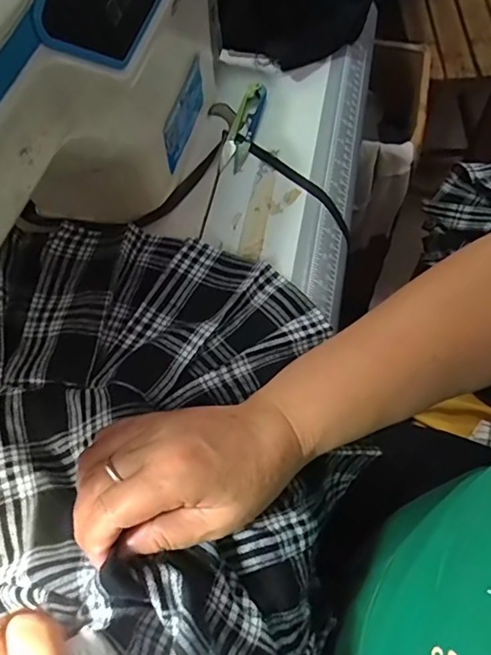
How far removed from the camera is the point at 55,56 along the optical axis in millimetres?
232

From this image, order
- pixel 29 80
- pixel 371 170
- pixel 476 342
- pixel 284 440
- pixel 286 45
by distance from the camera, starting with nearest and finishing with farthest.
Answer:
1. pixel 29 80
2. pixel 284 440
3. pixel 476 342
4. pixel 286 45
5. pixel 371 170

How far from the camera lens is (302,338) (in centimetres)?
36.1

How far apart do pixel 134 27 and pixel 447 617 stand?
1.148 feet

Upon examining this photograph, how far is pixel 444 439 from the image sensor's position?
485 mm

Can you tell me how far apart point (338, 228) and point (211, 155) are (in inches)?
5.14

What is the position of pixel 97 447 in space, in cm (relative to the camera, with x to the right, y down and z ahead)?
(-8.1, 6.6, 28.0)

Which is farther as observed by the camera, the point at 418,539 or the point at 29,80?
the point at 418,539

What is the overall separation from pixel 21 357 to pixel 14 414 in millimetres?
43

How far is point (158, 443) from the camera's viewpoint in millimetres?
263

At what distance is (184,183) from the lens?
44.6cm

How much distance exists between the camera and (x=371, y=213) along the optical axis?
2.562 feet

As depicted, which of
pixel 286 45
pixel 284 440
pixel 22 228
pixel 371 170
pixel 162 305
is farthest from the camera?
pixel 371 170

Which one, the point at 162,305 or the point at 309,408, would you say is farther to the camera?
the point at 162,305

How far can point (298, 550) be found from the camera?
0.314 metres

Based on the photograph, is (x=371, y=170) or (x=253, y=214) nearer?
(x=253, y=214)

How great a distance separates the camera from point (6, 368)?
0.362m

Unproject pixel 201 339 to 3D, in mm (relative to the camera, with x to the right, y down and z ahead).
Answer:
(-30, 9, 353)

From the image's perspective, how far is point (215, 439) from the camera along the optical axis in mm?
268

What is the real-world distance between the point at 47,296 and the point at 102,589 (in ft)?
0.734

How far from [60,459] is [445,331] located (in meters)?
0.260

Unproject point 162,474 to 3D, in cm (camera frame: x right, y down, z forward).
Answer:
(-4.1, 7.2, 24.9)

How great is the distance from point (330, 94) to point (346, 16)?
9.8 cm
